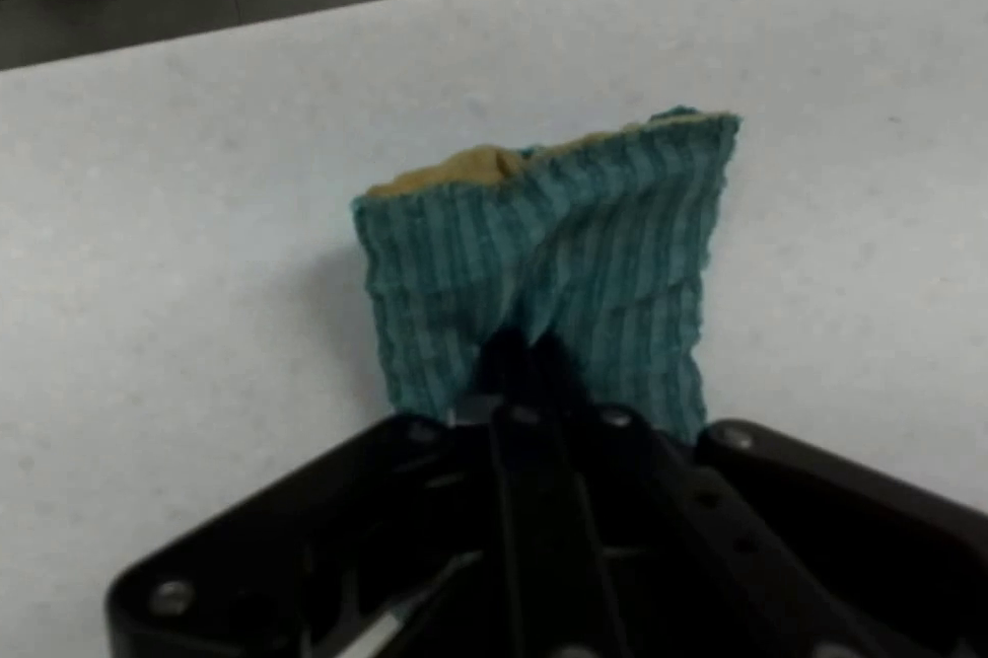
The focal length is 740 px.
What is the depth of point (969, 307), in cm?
19.0
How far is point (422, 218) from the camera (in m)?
0.147
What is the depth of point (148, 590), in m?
0.086
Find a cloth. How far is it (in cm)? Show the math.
Location: (542, 238)
Endpoints: (363, 248), (698, 274)
Span in pixels = √((698 − 363)² + (274 − 248)²) = 336 px
Actual span ≈ 7.2 cm
Depth = focal length × actual span ÷ span in pixels = 740 × 7.2 ÷ 336 = 15.9 cm
